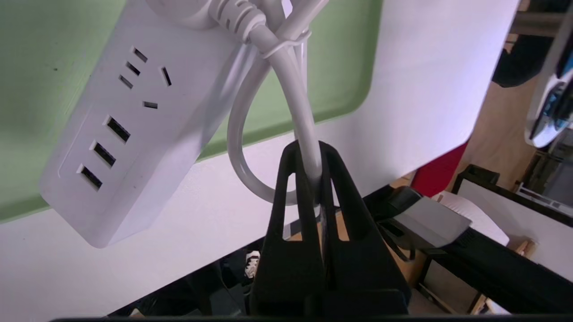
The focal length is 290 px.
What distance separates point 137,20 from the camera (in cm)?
10.9

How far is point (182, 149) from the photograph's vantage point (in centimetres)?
13.1

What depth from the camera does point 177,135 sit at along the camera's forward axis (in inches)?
4.72

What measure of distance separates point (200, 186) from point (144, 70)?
7.35 inches

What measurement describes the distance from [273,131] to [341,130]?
113 millimetres

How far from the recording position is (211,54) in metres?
0.102

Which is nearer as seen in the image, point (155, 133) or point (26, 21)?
point (155, 133)

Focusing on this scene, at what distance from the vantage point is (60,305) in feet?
0.809

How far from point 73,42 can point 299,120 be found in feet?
0.577

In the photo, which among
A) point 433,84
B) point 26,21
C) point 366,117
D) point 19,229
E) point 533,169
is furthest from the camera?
point 533,169

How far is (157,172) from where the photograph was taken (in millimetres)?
129

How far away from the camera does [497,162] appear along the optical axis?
294.3cm

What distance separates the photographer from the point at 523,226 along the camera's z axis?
2.268 m

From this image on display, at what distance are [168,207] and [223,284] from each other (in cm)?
18.6

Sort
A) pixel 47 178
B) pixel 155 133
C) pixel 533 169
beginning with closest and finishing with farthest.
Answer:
pixel 155 133, pixel 47 178, pixel 533 169

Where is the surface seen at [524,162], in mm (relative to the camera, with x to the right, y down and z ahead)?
(3074, 40, 3650)

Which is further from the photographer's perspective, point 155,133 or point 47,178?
point 47,178

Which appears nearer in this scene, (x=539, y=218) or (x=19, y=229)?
(x=19, y=229)

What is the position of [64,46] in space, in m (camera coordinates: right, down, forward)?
(-0.139, -0.071, 0.181)

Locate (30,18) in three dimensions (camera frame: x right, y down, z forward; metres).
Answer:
(-0.148, -0.082, 0.167)

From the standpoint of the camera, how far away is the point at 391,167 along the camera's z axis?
502 millimetres

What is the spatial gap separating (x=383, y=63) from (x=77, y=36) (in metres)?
0.331

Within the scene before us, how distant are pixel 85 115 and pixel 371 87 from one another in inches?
13.22
